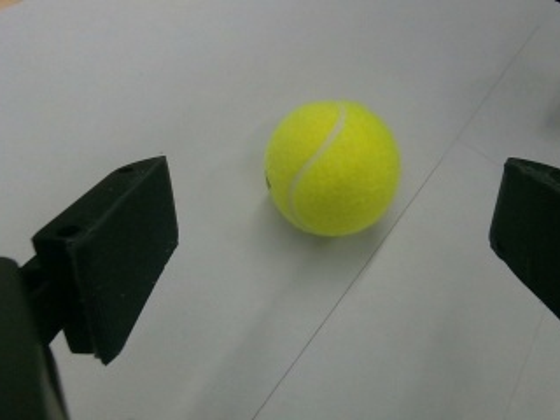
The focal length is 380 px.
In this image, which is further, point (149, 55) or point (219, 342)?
point (149, 55)

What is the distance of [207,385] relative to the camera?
165mm

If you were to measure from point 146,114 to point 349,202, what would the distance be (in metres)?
0.145

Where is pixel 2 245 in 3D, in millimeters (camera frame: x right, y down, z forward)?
(-131, 17, 190)

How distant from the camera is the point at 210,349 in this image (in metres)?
0.173

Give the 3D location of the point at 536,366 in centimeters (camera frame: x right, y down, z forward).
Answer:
(12.9, 7.9, 18.0)

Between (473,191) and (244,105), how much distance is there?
157 mm

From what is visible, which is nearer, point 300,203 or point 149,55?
point 300,203

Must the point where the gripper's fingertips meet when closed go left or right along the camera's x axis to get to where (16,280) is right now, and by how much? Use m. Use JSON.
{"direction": "left", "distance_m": 0.056}

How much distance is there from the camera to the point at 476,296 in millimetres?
196

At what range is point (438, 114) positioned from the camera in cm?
26.5

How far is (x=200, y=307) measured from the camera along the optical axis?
0.182 metres

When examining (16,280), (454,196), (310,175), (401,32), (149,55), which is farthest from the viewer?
(401,32)

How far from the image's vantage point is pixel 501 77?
29.5 cm

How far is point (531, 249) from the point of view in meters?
0.082

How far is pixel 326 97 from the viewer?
26.2 centimetres

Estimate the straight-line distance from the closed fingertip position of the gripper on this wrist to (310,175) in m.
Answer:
0.056

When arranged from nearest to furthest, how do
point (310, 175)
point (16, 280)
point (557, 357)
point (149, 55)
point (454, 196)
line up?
point (16, 280), point (310, 175), point (557, 357), point (454, 196), point (149, 55)

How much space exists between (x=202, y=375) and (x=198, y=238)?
6.6cm

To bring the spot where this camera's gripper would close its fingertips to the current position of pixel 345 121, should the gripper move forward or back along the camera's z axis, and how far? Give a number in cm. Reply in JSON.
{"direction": "forward", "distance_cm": 5.6}

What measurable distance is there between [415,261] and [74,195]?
0.607 ft

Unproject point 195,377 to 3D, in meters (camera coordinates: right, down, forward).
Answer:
(-0.036, 0.072, 0.166)

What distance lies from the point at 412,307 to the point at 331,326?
1.74 inches

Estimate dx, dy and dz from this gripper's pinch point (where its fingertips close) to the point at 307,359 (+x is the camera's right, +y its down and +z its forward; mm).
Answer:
(-1, 73, 66)

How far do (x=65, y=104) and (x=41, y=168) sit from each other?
4.8 cm

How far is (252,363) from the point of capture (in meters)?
0.171
